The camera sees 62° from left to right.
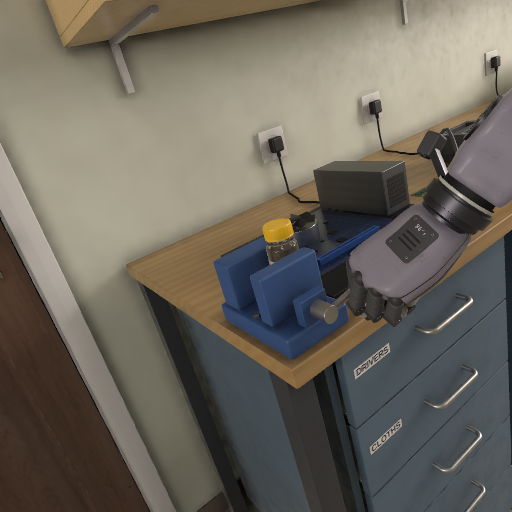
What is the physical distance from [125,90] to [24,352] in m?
0.604

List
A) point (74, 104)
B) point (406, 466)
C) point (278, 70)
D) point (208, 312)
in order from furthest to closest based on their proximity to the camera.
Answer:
point (278, 70)
point (74, 104)
point (406, 466)
point (208, 312)

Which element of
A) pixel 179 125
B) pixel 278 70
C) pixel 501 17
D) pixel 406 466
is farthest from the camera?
pixel 501 17

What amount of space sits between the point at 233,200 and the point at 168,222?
19.1cm

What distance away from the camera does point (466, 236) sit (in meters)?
0.387

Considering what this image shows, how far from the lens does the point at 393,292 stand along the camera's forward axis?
15.53 inches

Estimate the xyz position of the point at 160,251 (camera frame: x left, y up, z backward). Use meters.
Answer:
(0.228, 0.011, -1.005)

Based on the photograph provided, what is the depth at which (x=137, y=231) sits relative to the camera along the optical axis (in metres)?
0.987

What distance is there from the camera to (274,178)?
3.872 ft

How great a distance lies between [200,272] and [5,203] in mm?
401

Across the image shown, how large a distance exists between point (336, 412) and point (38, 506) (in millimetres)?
808

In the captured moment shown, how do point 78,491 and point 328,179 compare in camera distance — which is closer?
point 328,179

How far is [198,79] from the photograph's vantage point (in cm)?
100.4

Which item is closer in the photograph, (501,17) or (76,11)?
(76,11)

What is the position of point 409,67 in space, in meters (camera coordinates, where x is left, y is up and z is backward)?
(-0.513, 0.630, -1.408)

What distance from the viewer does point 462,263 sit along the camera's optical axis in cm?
64.9

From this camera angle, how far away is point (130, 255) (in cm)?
98.8

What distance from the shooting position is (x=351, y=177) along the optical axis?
84.2 centimetres

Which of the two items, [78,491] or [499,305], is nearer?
[499,305]

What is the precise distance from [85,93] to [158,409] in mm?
781

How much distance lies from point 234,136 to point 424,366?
0.712 meters

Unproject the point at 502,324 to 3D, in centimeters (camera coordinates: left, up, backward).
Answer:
(-47.5, -13.2, -81.2)

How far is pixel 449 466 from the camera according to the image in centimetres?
74.2
